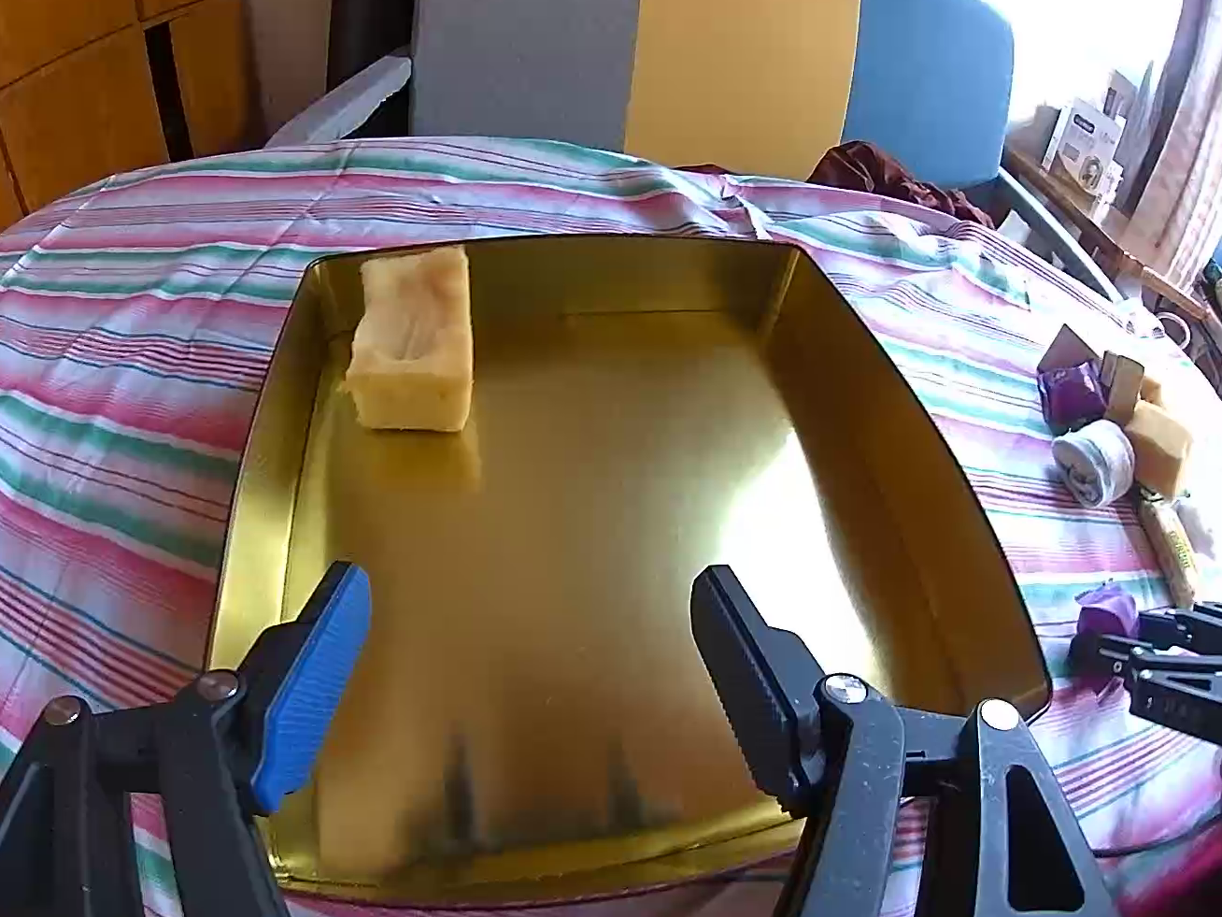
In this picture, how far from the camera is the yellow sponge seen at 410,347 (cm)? ~23.8 centimetres
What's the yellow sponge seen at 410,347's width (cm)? ~5.3 centimetres
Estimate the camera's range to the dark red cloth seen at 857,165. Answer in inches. ~23.6 inches
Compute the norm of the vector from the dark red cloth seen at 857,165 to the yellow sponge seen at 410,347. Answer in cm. ~66.4 centimetres
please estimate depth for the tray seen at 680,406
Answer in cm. ~28.0 centimetres
